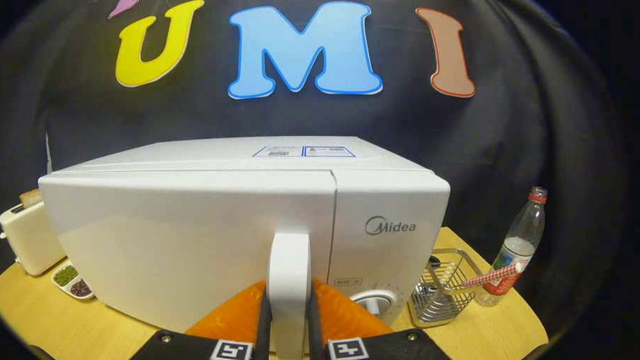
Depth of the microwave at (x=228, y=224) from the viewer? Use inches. 4.5 inches
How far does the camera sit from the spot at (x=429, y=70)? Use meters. 0.437 meters
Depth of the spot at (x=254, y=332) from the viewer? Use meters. 0.074 meters
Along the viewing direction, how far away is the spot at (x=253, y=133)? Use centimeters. 49.1 centimeters
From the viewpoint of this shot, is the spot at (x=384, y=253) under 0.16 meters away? Yes
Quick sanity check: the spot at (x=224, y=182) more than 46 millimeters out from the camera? Yes
